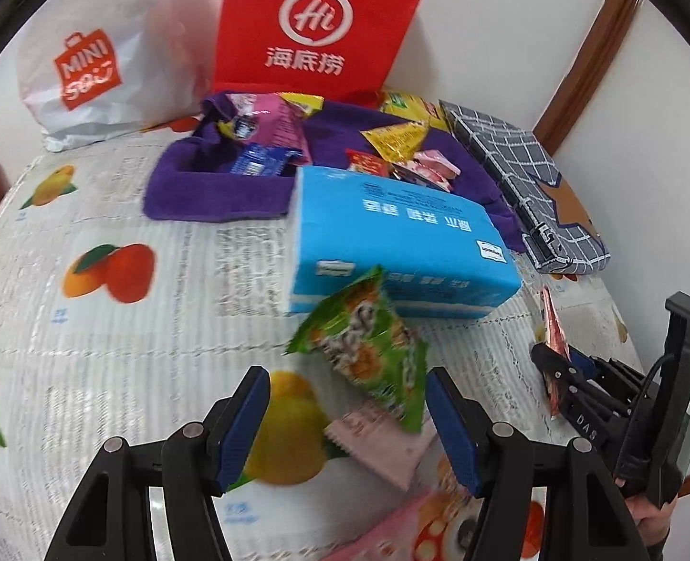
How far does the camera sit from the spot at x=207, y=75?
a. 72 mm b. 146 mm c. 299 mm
c.
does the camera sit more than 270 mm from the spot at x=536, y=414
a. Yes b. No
b.
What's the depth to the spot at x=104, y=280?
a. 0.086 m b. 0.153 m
b.
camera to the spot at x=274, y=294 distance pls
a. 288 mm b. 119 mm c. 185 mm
c.
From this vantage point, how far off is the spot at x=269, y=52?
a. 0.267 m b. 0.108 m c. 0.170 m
a.
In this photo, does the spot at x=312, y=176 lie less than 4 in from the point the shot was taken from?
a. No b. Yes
a.
